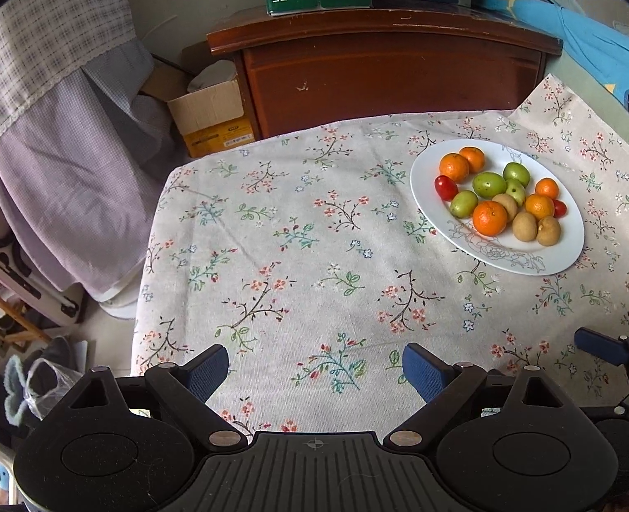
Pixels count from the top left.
Operator: depth from camera for the spot at pixel (103, 71)
Robot: Roughly 32.7 centimeters.
Operator: depth from camera for the spot at pixel (517, 258)
Robot: Roughly 23.0 centimeters.
Operator: depth from camera for the spot at pixel (66, 299)
Robot: Roughly 61.1 centimeters.
Operator: depth from camera for the spot at pixel (247, 191)
Robot: Roughly 34.0 centimeters.
Operator: depth from camera for the spot at pixel (399, 221)
Robot: Roughly 28.3 centimeters.
Operator: depth from camera for the spot at pixel (191, 375)
Robot: Roughly 9.8 centimeters.
